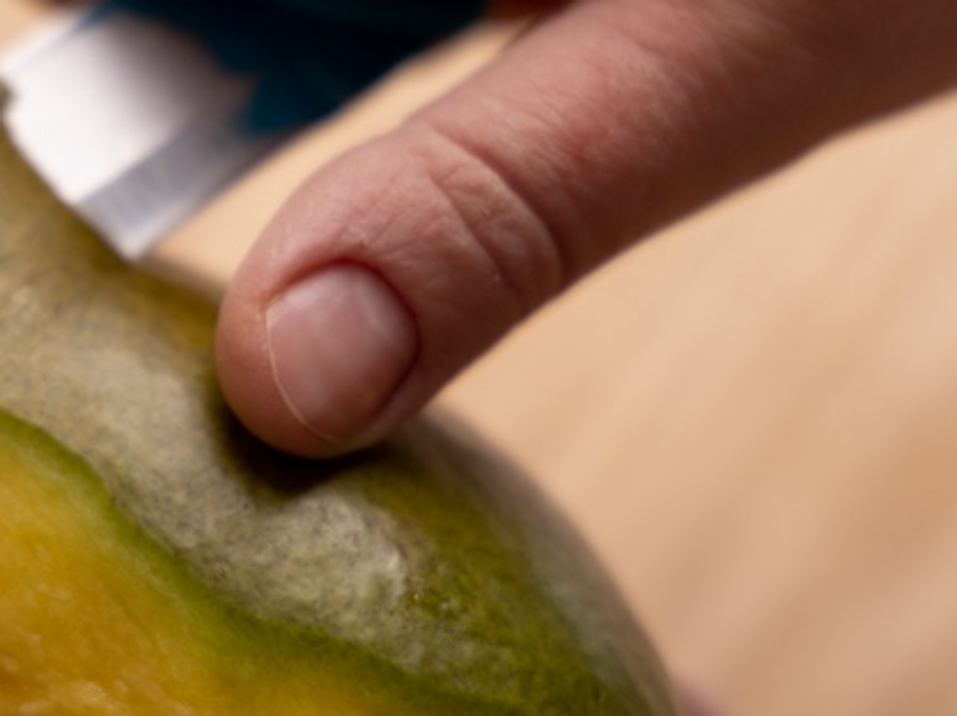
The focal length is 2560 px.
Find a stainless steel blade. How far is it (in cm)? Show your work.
Position in the image: (129, 120)
Endpoints: (8, 51), (235, 180)
Size in the image = √((235 - 8)² + (180 - 51)²) = 261 px
Physical size ≈ 2.4 cm
Depth = focal length × physical size / size in the image = 2560 × 2.4 / 261 = 23.5 cm
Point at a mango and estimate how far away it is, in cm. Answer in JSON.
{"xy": [159, 565], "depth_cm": 18.8}
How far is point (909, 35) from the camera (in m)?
0.215
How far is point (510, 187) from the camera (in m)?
0.201
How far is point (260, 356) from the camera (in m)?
0.196
